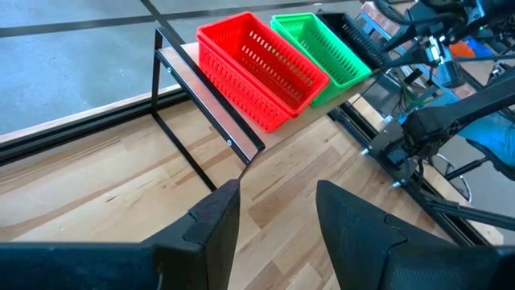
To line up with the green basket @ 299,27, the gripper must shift right.
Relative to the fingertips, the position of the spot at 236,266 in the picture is lower.
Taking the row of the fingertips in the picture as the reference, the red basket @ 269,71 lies above it.
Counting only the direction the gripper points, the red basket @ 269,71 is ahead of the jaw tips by 11.1 in.
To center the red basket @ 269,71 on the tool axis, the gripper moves 0.1 in right and 1.2 in up.
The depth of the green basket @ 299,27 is 18.1 in.
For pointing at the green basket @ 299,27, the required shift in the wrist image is up.
